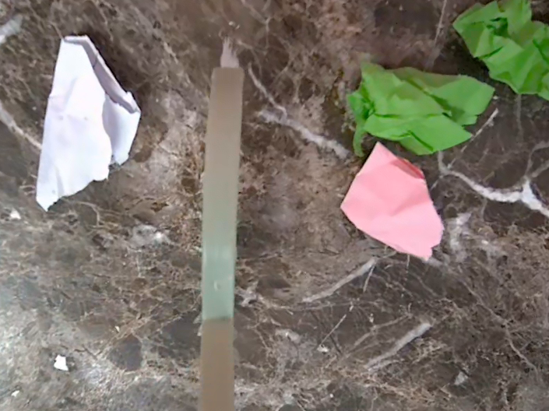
Prompt: If a card slides sideways across the lens and the pink scrap located at (395, 202) is still visible after the white scrap located at (86, 121) is hidden, which side did the card come from, left or right?
Response: left

Prompt: If the pink scrap located at (395, 202) and the white scrap located at (86, 121) were accidentally swapped, on which side of the pink scrap located at (395, 202) would the white scrap located at (86, 121) then be, right or left?
Response: right

Prompt: Using the usual image convention with the origin at the top-left corner, which has a greater row index: the pink scrap located at (395, 202) or the white scrap located at (86, 121)?
Response: the pink scrap

Prompt: Which of the white scrap located at (86, 121) or the pink scrap located at (395, 202) leaves more empty space between itself and the top of the image?
Response: the pink scrap

